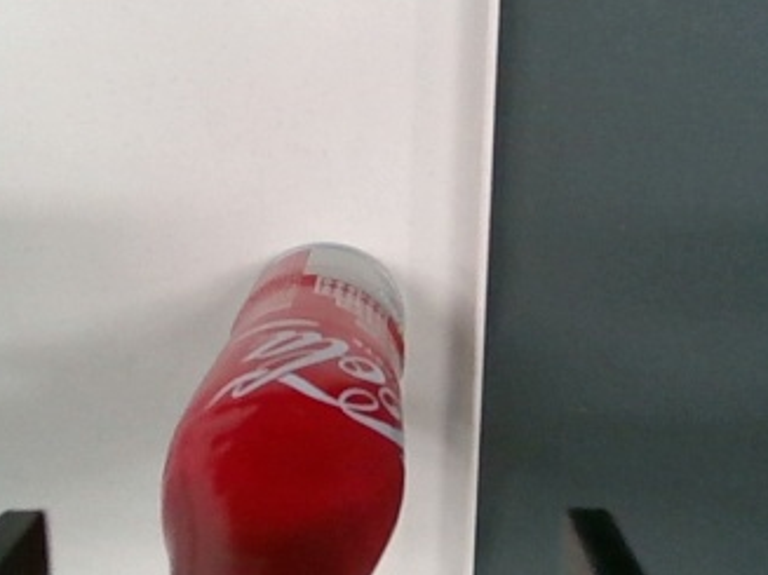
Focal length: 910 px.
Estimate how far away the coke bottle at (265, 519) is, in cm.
17.2
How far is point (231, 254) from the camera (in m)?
0.29
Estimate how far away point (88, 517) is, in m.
0.32
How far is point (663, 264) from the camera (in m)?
0.30
